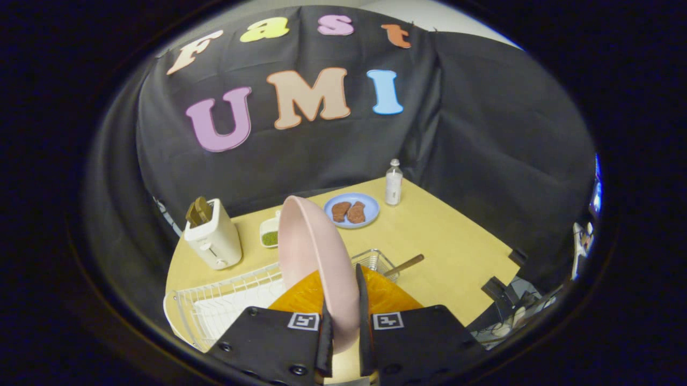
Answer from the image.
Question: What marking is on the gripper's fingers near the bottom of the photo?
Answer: Each finger has a square black-and-white marker on it.

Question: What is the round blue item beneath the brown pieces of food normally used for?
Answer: Serving food

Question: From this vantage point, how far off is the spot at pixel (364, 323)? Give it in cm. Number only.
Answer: 6

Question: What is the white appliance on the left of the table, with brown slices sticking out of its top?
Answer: A toaster

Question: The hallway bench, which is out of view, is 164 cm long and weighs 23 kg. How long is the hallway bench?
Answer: 164 cm

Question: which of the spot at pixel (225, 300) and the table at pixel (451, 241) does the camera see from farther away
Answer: table

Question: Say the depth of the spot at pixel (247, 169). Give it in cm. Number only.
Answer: 71

